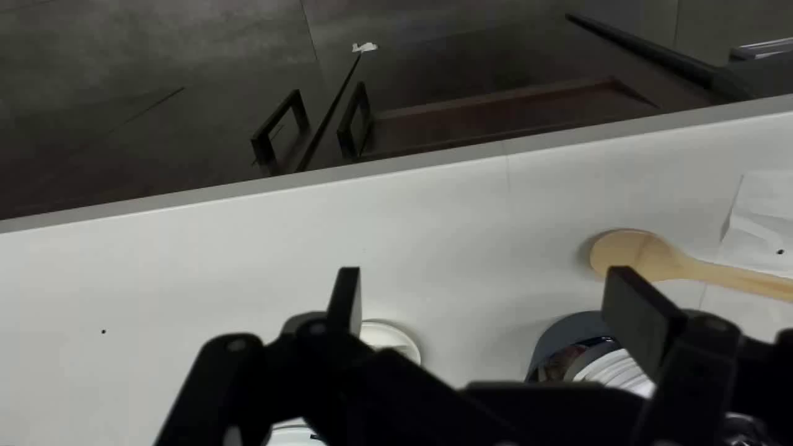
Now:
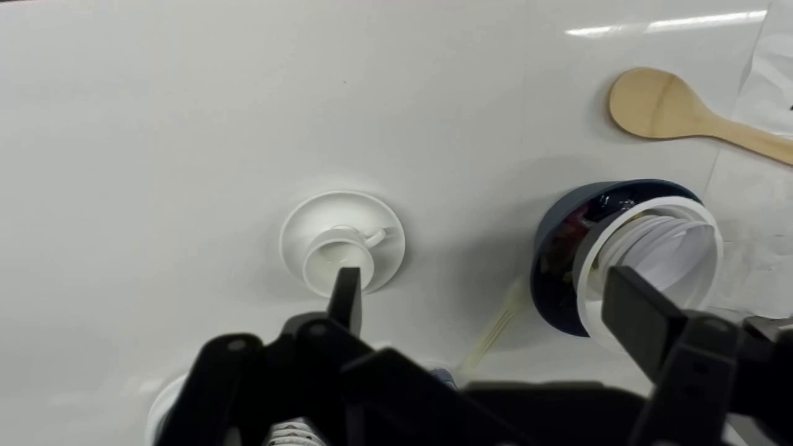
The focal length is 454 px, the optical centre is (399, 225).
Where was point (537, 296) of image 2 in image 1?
hidden
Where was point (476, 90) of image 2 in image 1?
[471, 249]
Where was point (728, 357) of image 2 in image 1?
on the gripper
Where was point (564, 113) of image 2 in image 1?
[550, 263]
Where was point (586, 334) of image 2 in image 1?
hidden
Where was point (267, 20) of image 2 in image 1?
[301, 212]
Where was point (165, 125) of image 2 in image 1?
[233, 278]
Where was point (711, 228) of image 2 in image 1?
hidden
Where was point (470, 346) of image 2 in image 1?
hidden
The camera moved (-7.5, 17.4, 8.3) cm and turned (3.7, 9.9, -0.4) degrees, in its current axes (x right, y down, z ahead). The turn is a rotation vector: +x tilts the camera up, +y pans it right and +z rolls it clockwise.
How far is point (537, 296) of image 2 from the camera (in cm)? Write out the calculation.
In image 1: hidden, so can't triangulate
Estimated depth ≈ 43.4 cm
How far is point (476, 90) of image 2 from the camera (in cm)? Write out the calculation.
In image 1: (471, 249)
Lens distortion: small
Without the rotation = (471, 249) rotated by (-3.7, -9.9, 0.4) degrees = (392, 278)
Parallax in y = 278 - 90 = 188 px
Pixels from centre = 278 - 225 = 53 px
Depth = (focal length · move down - pixels from centre · move ahead) / parallax = (454 · 17.4 - 53 · 8.3) / 188 = (7899.6 - 439.9) / 188 = 7459.7 / 188 = 39.7 cm
